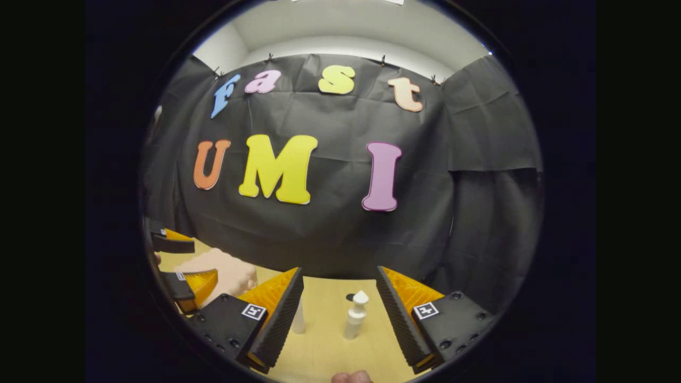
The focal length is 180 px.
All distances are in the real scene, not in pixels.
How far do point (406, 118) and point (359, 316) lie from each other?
3.070ft

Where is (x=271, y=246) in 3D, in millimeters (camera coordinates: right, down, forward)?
(-310, 203, 754)

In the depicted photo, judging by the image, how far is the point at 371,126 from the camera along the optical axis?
723mm

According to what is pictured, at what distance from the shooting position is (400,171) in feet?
2.40

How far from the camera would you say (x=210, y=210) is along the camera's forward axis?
738 mm

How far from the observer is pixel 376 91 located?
0.71 m

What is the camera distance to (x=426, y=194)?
0.77 meters

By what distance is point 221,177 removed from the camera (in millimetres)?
723

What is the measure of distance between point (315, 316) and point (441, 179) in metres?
0.90

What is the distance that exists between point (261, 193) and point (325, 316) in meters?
0.62

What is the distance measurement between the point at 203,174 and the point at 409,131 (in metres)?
1.10

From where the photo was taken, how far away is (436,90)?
75.4cm

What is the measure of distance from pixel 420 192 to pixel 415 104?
0.57 metres

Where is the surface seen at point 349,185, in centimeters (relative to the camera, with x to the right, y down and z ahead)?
(4.6, -10.3, 71.9)

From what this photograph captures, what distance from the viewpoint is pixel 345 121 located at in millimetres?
714

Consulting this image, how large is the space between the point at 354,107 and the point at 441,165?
0.56m

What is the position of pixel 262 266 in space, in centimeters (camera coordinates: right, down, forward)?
(-38.1, 33.6, 76.6)

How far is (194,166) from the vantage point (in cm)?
71.3
